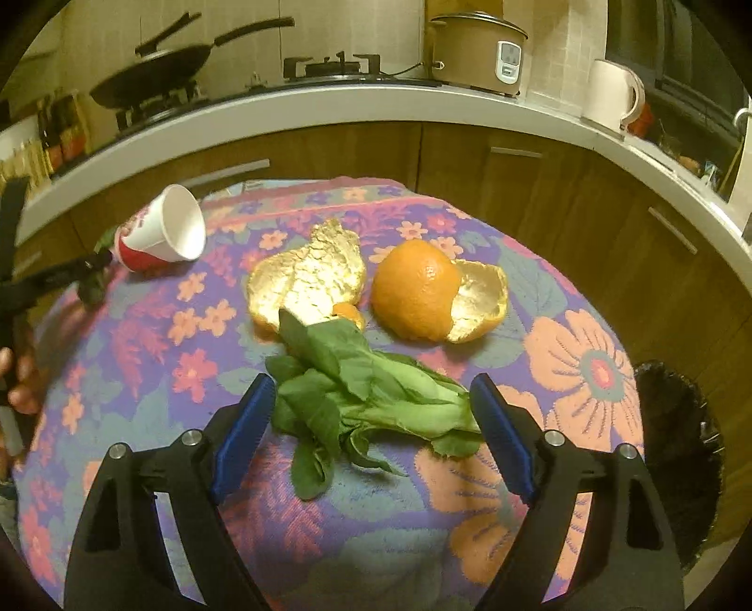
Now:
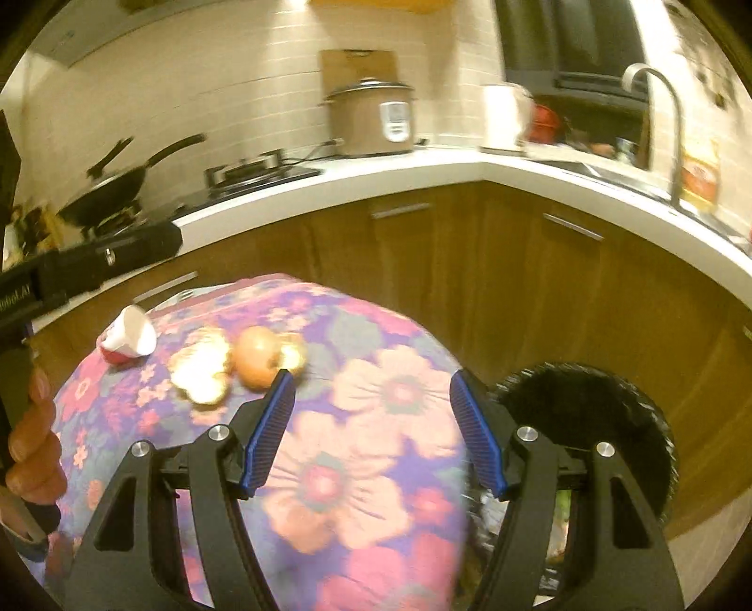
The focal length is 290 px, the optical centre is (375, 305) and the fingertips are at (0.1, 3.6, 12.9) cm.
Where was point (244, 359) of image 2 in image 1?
[408, 290]
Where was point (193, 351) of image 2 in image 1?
[292, 262]
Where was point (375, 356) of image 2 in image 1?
[567, 318]
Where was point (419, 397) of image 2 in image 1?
[618, 381]
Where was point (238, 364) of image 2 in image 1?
[395, 296]
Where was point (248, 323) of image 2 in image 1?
[366, 234]
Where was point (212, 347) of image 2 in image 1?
[333, 260]
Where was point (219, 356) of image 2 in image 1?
[345, 276]
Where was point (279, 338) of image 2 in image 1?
[460, 268]
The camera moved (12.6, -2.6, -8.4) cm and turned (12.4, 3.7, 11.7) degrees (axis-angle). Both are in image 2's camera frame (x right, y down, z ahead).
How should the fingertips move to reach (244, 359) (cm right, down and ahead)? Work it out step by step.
In image 1: (408, 290)
Lens distortion: too large to triangulate
Depth by eye ≈ 23.7 cm
Right of the camera ≈ -11.7 cm
Down from the camera ≈ 4.8 cm
Offset = (right, down, depth) - fingertips = (-11.7, 4.8, 23.7) - (0.1, 3.6, 12.9) = (-11.8, 1.2, 10.8) cm
Between the fingers? no
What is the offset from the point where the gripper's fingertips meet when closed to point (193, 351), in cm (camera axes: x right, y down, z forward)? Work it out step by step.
In image 1: (292, 262)
Lens distortion: too large to triangulate
Depth by eye ≈ 25.2 cm
Right of the camera ≈ -18.7 cm
Down from the camera ≈ 4.8 cm
Offset = (right, down, depth) - fingertips = (-18.7, 4.8, 25.2) - (0.1, 3.6, 12.9) = (-18.8, 1.2, 12.3) cm
Between the fingers? no
